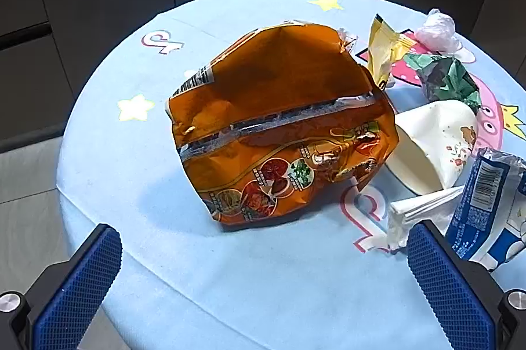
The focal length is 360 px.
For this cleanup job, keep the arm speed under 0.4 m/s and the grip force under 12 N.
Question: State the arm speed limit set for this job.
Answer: The arm speed must stay under 0.4 m/s.

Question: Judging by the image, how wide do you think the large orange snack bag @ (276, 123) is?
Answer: 14.7cm

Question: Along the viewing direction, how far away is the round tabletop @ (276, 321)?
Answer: 20.6cm

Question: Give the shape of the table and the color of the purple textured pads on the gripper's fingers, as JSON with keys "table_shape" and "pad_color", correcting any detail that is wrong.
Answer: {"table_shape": "round", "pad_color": "blue, not purple"}

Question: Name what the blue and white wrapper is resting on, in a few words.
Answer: the light blue tablecloth

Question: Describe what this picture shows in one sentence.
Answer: A gripper with two textured fingers faces a round table with a light blue cartoon-print cover, holding a big orange food package, a white paper cup and various crumpled wrappers.

